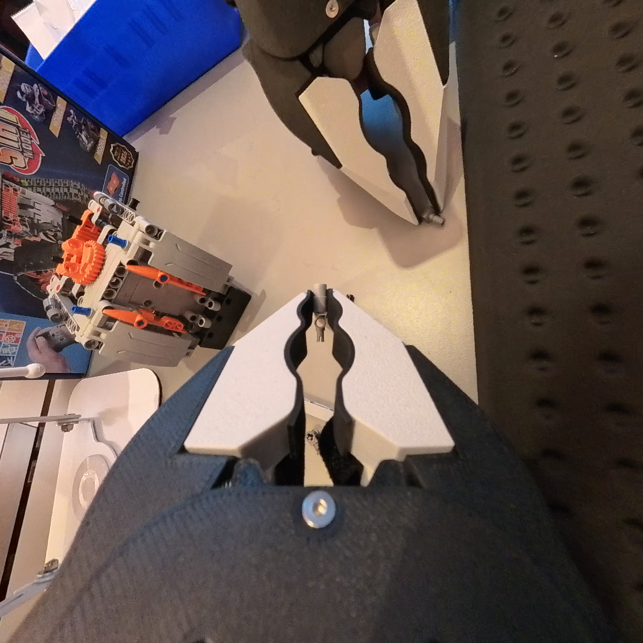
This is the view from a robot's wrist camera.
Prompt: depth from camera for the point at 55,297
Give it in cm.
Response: ~19.6 centimeters

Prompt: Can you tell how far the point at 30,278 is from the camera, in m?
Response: ~0.286 meters

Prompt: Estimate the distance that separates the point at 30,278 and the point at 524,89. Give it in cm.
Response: ~45.3 centimeters

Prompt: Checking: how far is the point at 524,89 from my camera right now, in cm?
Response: ~15.4 centimeters

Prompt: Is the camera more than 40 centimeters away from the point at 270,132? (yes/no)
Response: no

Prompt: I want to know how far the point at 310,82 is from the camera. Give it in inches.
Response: ~5.5 inches

